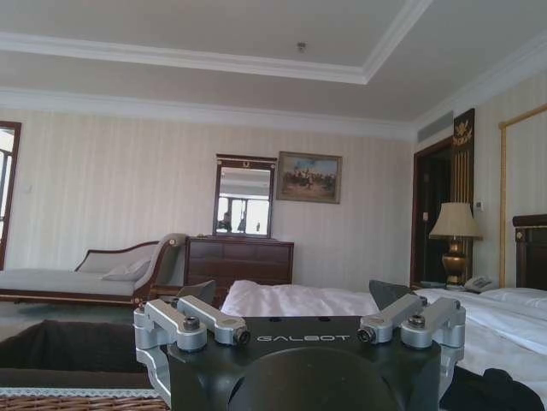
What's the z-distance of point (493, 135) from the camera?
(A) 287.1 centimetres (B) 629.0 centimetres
(A)
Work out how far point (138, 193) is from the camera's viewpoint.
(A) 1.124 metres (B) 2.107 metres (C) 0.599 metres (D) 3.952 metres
(D)
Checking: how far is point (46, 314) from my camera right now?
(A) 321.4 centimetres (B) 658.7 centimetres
(A)
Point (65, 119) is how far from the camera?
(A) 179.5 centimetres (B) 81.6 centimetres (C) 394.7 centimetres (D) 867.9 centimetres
(C)
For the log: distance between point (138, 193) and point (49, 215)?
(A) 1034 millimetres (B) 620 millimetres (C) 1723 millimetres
(A)
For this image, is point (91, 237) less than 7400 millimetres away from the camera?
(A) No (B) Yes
(B)
